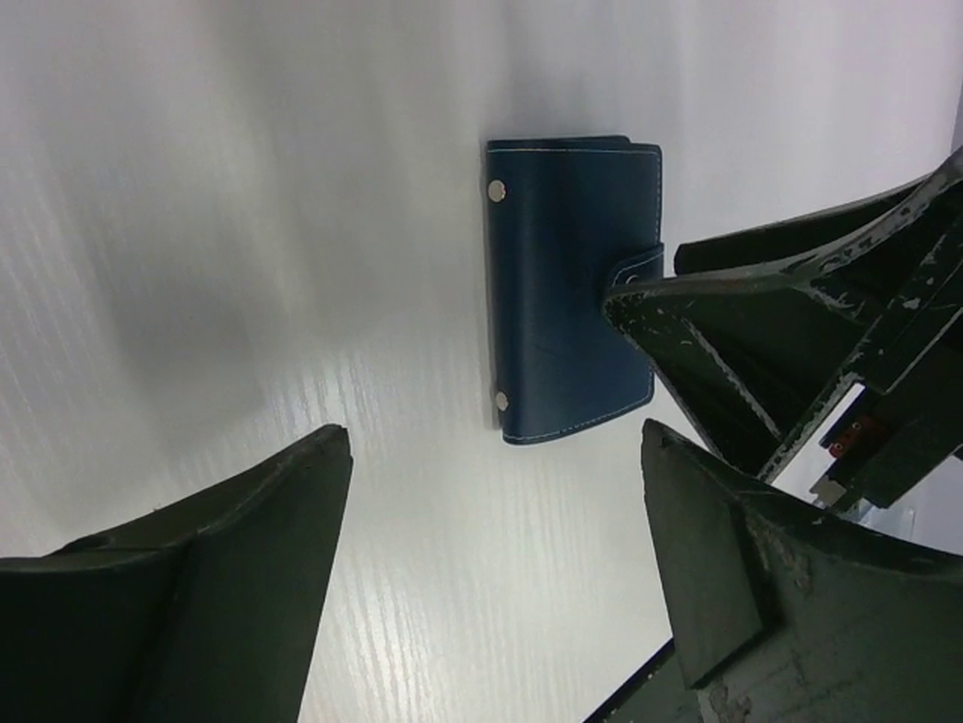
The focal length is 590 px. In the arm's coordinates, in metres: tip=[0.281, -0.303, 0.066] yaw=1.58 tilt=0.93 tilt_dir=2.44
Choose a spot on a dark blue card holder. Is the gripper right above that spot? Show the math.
Dark blue card holder: pixel (574, 211)
Spot straight below the gripper: (389, 397)
Offset right in the picture ≈ 0.061 m
Offset up in the picture ≈ 0.057 m
Picture right, in the arm's axes = (cos(yaw), sin(yaw)) = (cos(1.58), sin(1.58)) = (-0.009, 1.000)
Picture up, in the arm's axes = (-sin(yaw), cos(yaw)) = (-1.000, -0.009)
Move = offset right × picture right + offset up × picture up = 0.061 × (-0.009, 1.000) + 0.057 × (-1.000, -0.009) = (-0.058, 0.060) m
New position = tip + move = (0.281, -0.303) + (-0.058, 0.060) = (0.223, -0.243) m
Length of the move = √((-0.058)² + 0.060²) = 0.083 m
Lined up (within 0.02 m)? 0.083 ≥ 0.02, so no
